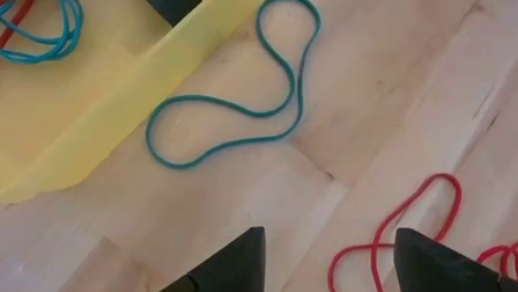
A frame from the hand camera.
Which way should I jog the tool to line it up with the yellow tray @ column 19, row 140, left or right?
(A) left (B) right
A
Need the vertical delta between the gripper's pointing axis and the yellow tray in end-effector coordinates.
0.013m up
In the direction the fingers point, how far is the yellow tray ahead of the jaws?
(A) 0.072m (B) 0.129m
A
